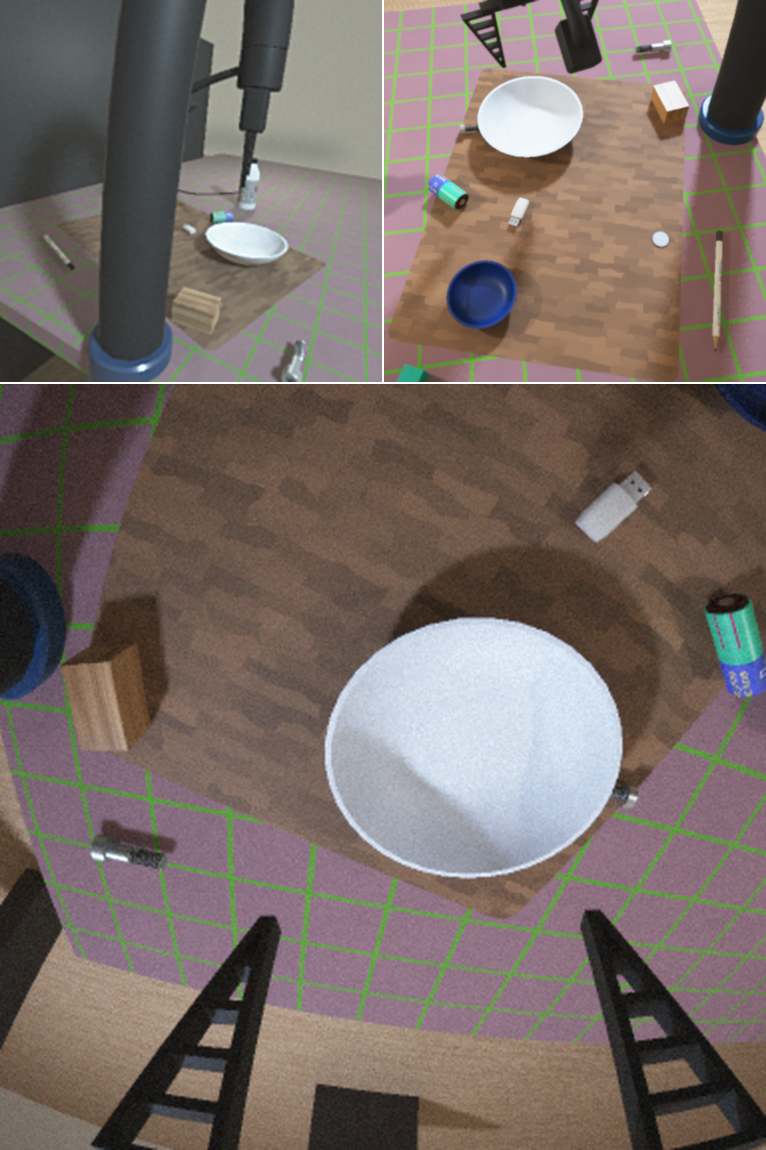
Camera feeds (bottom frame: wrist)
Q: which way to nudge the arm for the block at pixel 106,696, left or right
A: left
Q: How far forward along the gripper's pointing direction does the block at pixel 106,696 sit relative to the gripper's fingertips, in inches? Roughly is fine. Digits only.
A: 5
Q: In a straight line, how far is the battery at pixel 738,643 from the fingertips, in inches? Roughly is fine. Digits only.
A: 8
